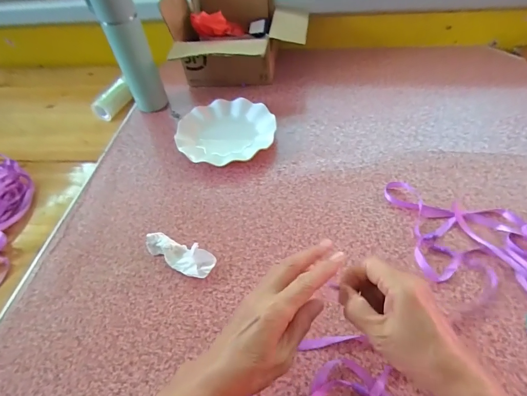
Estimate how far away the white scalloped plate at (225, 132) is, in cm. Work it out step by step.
Edges: (175, 142), (275, 120)
True span ≈ 19.5 cm
Span in pixels = √((275 - 175)² + (142 - 120)²) = 102 px
Focal length ≈ 330 px
Depth = focal length × true span / span in pixels = 330 × 19.5 / 102 = 63.1 cm
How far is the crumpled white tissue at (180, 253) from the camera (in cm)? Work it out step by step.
Edges: (146, 235), (212, 268)
True span ≈ 10.5 cm
Span in pixels = √((212 - 146)² + (268 - 235)²) = 74 px
Depth = focal length × true span / span in pixels = 330 × 10.5 / 74 = 46.8 cm
